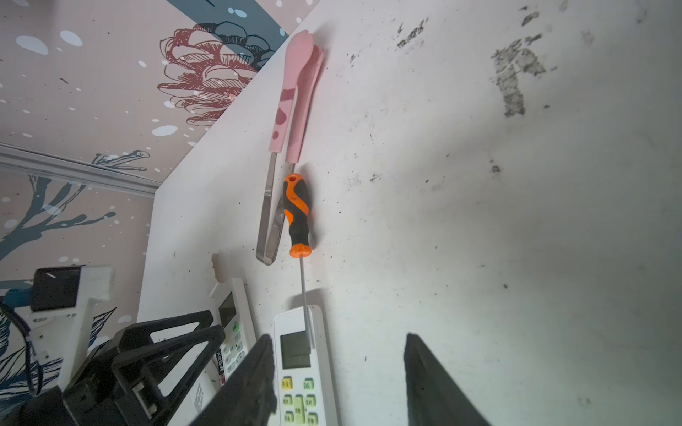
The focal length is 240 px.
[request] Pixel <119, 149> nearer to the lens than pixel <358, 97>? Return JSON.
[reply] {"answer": false}
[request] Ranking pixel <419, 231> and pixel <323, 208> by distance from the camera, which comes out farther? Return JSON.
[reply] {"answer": "pixel <323, 208>"}
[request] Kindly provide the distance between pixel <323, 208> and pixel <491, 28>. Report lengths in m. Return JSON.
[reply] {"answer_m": 0.176}
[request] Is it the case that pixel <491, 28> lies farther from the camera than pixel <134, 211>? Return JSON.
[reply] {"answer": false}
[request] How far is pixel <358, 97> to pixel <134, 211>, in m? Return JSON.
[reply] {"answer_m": 0.781}
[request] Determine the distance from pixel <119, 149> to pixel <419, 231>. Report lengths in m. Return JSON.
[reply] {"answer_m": 0.740}
